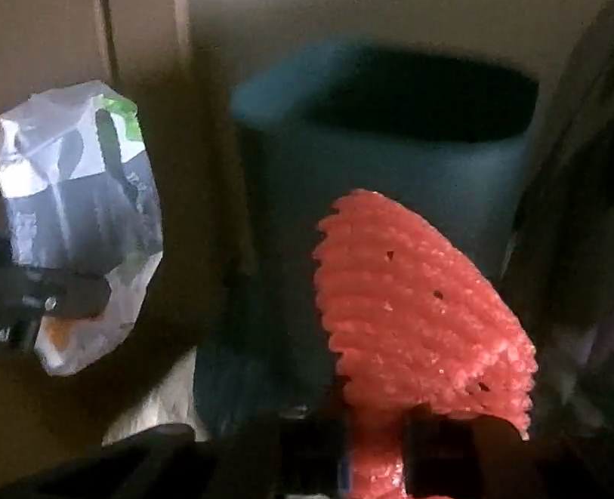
[request] Is the wrapper @ 81,205 in front of pixel 461,13, as seen from the camera? Write 1 for yes and 0 for no.
[reply] 1
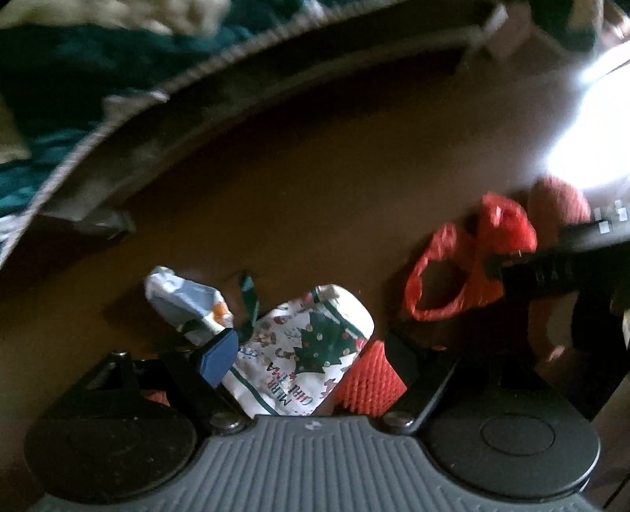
[request] Is pixel 306,403 in front of the thin green strip @ 247,299, as seen from the camera? Write 1 for yes and 0 for no.
[reply] 1
